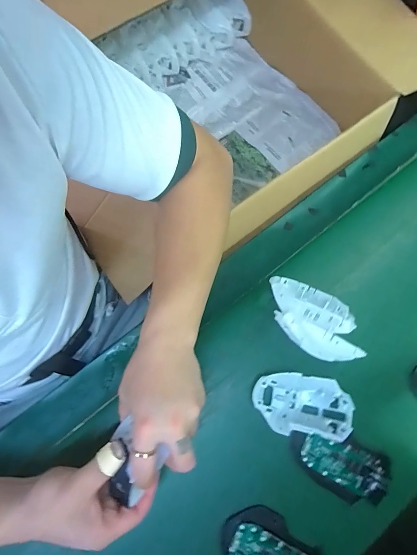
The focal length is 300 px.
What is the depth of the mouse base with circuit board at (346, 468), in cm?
36.5
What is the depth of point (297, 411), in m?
0.355
